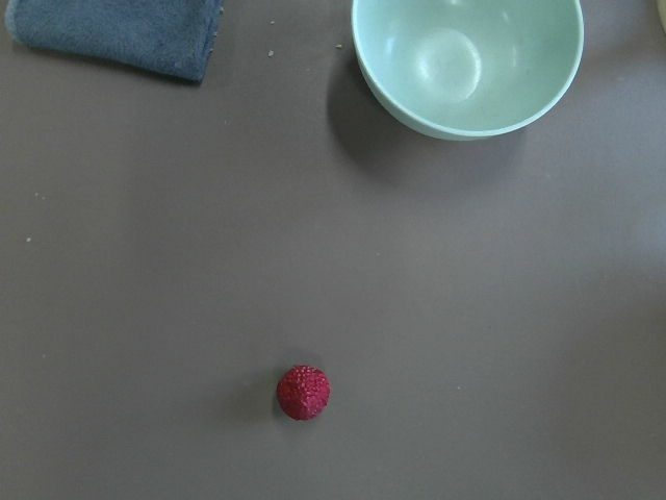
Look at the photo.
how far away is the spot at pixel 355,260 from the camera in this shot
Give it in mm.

Approximately 312 millimetres

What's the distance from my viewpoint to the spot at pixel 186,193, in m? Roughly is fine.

Approximately 0.31 metres

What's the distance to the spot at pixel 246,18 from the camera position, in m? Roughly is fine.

Approximately 0.32 metres

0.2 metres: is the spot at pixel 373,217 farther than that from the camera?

Yes

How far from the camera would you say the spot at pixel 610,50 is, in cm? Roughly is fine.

Approximately 34 centimetres

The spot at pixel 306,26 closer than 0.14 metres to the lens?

No

